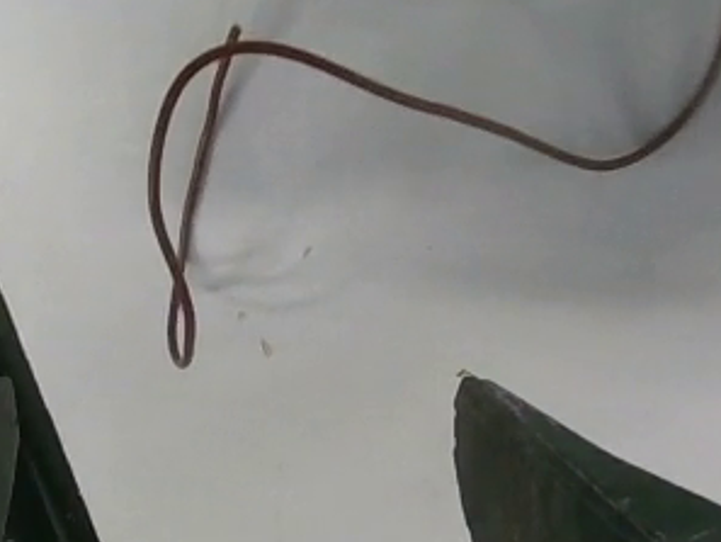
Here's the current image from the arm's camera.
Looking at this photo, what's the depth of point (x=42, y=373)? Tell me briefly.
212 mm.
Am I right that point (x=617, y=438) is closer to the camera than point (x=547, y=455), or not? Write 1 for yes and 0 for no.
0
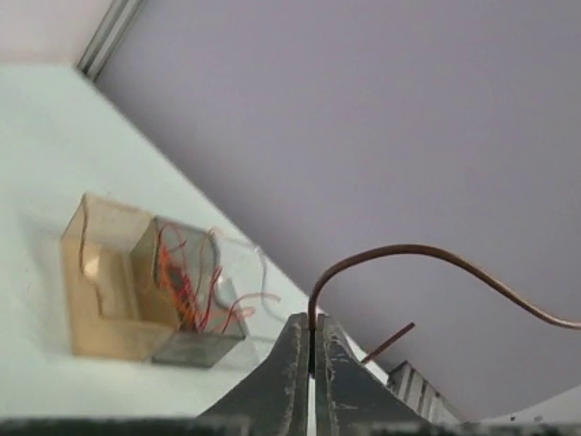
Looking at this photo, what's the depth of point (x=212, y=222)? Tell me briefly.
813 mm.
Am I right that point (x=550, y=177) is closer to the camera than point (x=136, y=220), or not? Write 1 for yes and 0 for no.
0
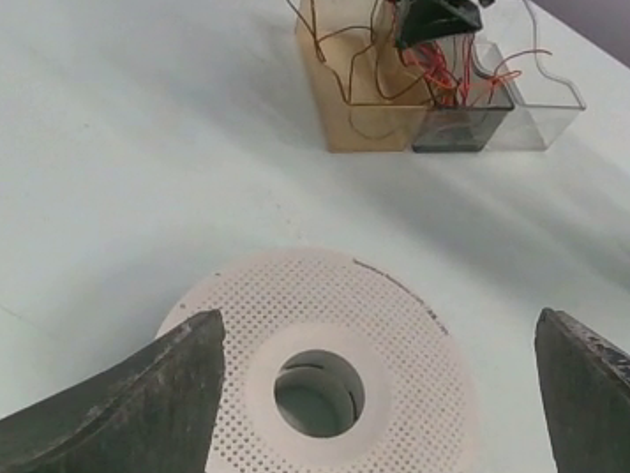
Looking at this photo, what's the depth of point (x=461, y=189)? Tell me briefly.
616 mm.
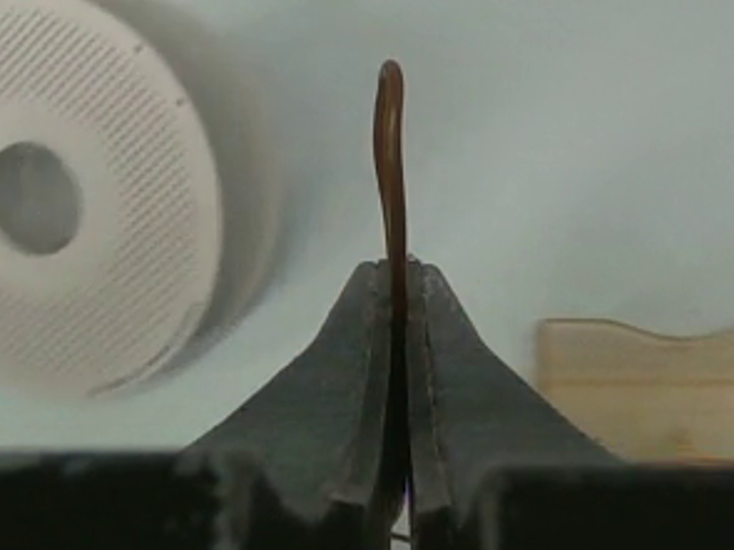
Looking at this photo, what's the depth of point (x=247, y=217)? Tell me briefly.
514 mm.
